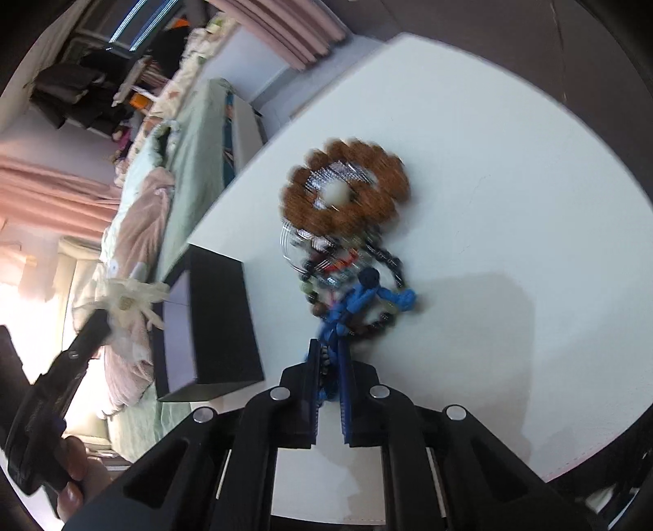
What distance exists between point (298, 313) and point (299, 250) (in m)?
0.05

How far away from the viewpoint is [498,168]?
105 mm

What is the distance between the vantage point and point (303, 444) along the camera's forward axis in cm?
6.4

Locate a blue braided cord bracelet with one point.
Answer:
[359,302]

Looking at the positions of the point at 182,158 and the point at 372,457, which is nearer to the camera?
the point at 372,457

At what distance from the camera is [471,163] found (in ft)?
0.38

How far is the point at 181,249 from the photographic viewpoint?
1.249 ft

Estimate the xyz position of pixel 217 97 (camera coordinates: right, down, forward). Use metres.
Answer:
(-0.532, -0.891, 0.895)

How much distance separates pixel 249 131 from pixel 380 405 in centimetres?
119.8

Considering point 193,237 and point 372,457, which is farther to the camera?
point 193,237

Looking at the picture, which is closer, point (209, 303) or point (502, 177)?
point (502, 177)

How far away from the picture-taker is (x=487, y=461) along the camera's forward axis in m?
0.04

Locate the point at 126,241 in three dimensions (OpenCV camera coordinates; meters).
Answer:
(-0.488, -0.094, 0.462)

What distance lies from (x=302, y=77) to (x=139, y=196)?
1311mm

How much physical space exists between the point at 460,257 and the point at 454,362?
52mm

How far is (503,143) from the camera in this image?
103 millimetres

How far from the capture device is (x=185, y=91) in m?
1.08

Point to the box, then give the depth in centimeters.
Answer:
[220, 323], 16.9 centimeters

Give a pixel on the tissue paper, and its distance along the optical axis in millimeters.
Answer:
(131,302), 134 millimeters

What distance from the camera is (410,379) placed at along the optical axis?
0.12 meters

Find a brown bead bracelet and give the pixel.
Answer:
[347,192]
